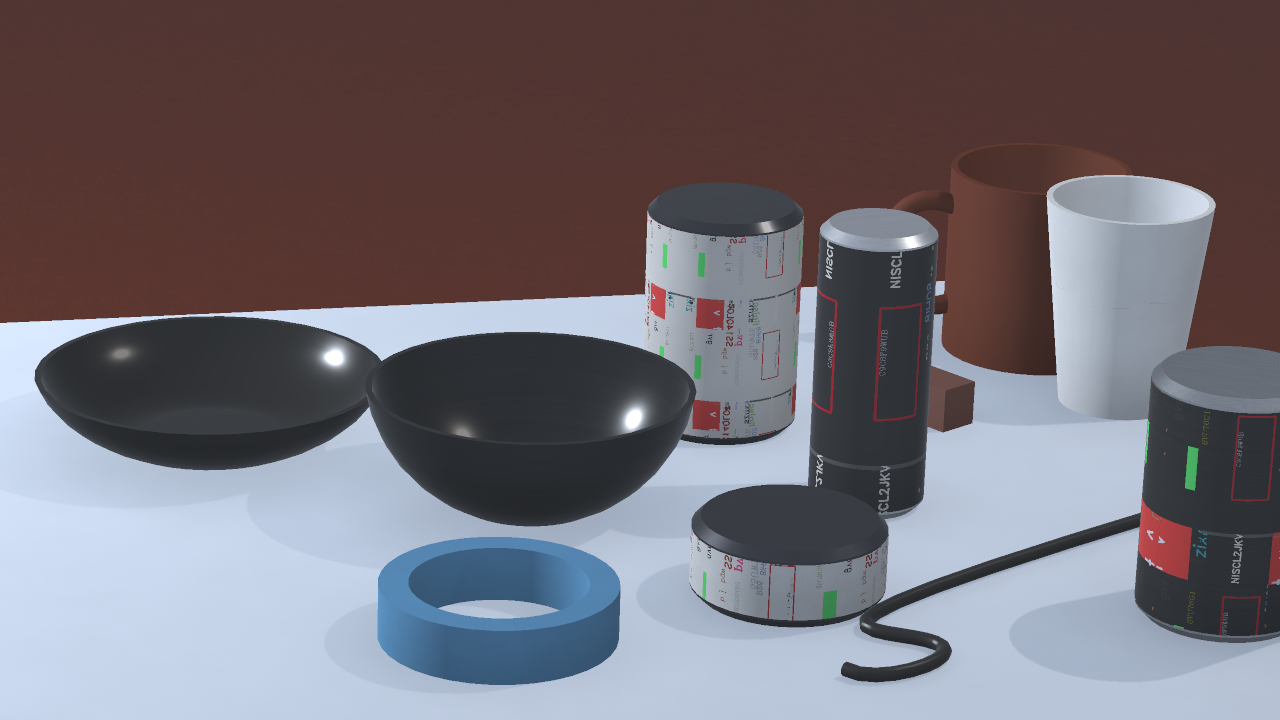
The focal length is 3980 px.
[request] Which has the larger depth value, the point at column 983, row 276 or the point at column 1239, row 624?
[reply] the point at column 983, row 276
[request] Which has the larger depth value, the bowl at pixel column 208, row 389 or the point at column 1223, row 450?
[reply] the bowl at pixel column 208, row 389
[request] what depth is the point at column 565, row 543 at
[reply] approximately 5.8 feet
